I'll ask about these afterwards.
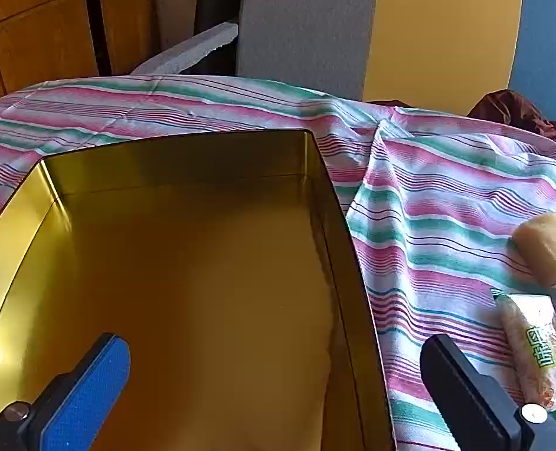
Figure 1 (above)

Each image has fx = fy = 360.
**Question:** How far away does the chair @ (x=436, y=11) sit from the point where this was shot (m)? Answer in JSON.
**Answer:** {"estimate_m": 0.724}

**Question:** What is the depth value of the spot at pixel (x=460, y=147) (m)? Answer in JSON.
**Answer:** {"estimate_m": 0.388}

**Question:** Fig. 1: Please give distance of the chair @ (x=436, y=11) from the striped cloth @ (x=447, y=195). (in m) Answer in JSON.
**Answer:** {"estimate_m": 0.671}

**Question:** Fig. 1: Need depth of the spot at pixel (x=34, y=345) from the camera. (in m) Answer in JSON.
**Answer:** {"estimate_m": 0.214}

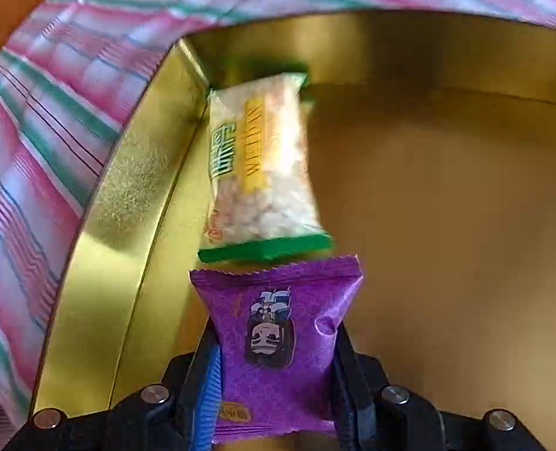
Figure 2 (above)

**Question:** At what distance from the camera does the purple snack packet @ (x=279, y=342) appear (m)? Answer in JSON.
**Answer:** {"estimate_m": 0.099}

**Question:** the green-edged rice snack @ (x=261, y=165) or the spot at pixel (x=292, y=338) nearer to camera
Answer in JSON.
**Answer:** {"estimate": "spot at pixel (x=292, y=338)"}

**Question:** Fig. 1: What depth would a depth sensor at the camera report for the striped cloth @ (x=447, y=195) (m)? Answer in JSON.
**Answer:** {"estimate_m": 0.333}

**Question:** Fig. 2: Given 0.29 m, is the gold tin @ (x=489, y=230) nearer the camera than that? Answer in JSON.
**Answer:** {"estimate": true}

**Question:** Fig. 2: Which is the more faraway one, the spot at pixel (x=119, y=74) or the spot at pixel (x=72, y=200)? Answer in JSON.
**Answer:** {"estimate": "spot at pixel (x=119, y=74)"}

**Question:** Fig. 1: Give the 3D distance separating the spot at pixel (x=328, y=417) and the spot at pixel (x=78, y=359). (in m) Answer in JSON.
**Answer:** {"estimate_m": 0.169}

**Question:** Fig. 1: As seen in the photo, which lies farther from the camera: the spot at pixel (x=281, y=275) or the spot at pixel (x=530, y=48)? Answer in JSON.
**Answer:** {"estimate": "spot at pixel (x=530, y=48)"}

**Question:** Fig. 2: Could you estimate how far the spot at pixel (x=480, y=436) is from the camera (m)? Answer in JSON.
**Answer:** {"estimate_m": 0.064}

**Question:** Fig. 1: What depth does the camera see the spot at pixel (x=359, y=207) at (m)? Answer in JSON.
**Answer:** {"estimate_m": 0.308}

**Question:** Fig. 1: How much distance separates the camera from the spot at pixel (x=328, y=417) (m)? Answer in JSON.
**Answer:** {"estimate_m": 0.189}

